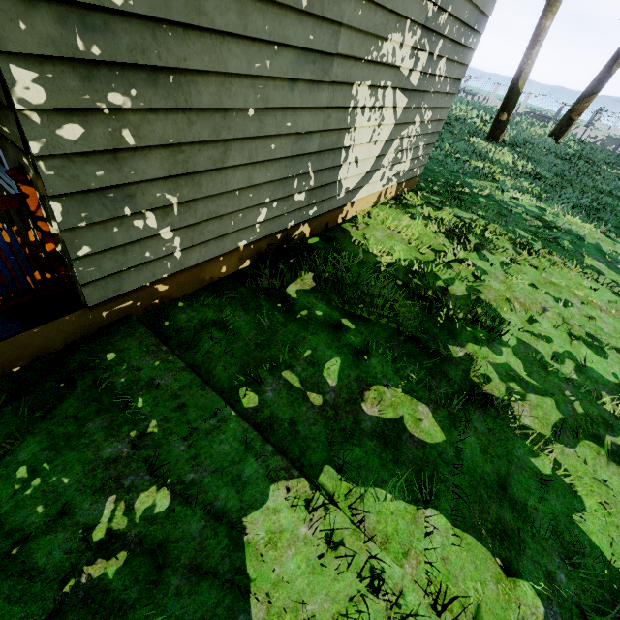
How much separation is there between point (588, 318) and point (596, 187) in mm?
12643

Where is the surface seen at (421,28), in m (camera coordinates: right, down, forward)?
(1.59, -4.01, 4.42)

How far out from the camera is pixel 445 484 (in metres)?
2.60

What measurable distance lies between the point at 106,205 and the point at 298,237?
294 centimetres

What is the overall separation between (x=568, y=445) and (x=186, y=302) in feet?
14.1

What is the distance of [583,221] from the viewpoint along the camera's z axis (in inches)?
361

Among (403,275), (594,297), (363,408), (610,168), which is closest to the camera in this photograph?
(363,408)

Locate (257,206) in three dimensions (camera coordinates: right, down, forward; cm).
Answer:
(-64, -124, 373)

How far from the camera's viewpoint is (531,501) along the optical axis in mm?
2652

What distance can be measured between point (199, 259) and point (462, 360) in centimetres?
331

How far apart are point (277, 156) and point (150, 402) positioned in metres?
2.84

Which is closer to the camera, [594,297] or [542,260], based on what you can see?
[594,297]

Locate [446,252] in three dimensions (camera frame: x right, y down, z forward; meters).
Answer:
(2.56, -1.08, 5.83)

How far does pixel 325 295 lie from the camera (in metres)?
4.12

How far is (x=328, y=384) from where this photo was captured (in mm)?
3102

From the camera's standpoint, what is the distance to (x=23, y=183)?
202cm

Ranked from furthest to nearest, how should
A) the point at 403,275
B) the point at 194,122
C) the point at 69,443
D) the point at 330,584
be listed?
the point at 403,275 → the point at 194,122 → the point at 69,443 → the point at 330,584

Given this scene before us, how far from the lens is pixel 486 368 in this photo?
3.74m

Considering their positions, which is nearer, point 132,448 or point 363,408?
point 132,448

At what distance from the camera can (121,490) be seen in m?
2.09

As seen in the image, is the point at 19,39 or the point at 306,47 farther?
the point at 306,47

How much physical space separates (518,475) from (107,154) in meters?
4.26

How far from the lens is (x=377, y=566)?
6.79ft
